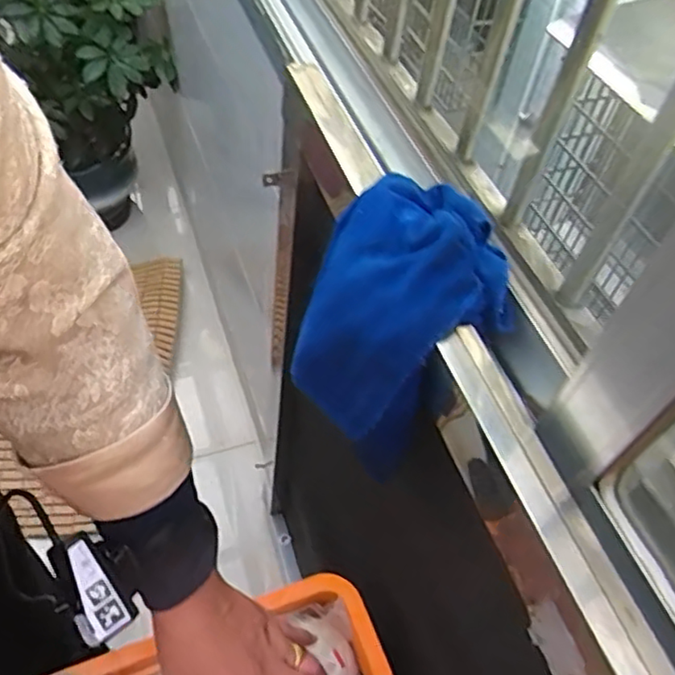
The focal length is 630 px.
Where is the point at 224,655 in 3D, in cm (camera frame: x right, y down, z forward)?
(-8.1, 22.8, 45.2)

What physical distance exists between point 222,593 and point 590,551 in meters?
0.284

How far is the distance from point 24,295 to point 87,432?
0.105m

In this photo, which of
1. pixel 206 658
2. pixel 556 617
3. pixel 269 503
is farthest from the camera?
pixel 269 503

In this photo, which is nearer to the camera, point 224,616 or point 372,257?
point 372,257

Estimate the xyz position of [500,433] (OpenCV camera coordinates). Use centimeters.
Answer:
(8.9, 5.2, 34.1)

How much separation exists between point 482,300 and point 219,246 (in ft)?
4.036

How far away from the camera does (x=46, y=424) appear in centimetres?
37.4

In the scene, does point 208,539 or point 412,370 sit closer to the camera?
point 412,370

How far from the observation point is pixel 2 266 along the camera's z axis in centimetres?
28.5

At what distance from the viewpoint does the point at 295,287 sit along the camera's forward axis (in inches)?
27.77

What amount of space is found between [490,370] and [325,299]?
11.7cm

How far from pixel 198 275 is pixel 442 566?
1198mm

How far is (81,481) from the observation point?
0.393 metres

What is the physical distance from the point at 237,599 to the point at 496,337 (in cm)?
28.4

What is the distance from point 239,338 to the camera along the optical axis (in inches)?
58.68

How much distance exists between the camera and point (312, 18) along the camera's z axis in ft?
2.373

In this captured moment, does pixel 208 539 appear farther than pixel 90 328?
Yes

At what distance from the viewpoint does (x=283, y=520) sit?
1.166 metres

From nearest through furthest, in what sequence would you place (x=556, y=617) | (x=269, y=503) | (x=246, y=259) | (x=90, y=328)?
(x=556, y=617) < (x=90, y=328) < (x=269, y=503) < (x=246, y=259)

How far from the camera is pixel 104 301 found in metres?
0.357

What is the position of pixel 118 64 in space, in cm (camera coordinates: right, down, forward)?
(-43.8, -54.4, 125.5)

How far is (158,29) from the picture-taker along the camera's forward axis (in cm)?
136.3
